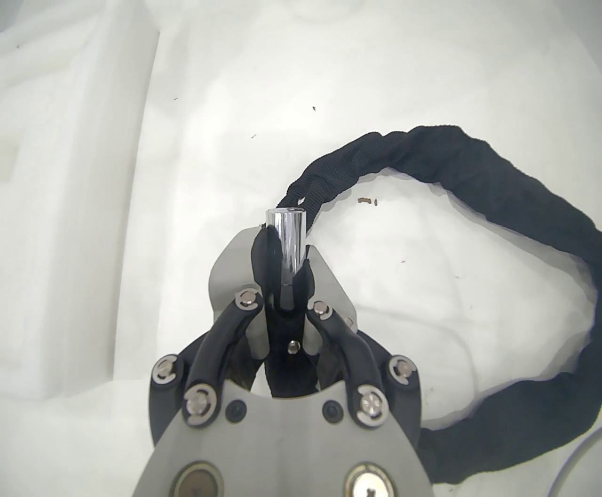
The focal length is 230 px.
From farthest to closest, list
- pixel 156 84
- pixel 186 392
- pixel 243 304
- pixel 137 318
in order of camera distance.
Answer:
pixel 156 84 → pixel 137 318 → pixel 243 304 → pixel 186 392

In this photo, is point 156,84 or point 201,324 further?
point 156,84

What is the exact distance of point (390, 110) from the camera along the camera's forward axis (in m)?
0.146

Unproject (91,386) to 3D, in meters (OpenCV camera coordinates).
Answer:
(-0.122, 0.083, 0.130)

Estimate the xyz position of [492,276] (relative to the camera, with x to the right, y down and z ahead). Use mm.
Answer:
(115, 13, 122)

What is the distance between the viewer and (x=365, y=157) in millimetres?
130

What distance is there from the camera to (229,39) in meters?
0.175

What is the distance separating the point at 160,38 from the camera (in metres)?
0.186

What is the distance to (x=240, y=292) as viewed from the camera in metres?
0.083

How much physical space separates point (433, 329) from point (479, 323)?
0.025 metres

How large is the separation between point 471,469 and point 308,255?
13.2 centimetres

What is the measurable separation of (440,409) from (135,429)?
179mm

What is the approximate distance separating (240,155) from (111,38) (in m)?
0.138

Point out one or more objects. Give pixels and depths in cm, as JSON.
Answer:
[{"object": "shiny metal cylinder", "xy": [287, 240], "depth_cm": 10.1}, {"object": "black fabric sleeve", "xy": [494, 188], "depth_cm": 11.8}]

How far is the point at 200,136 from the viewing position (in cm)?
16.2

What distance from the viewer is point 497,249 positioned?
0.405ft

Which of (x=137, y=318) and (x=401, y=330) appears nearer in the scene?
(x=401, y=330)

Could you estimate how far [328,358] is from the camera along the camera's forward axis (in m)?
0.079
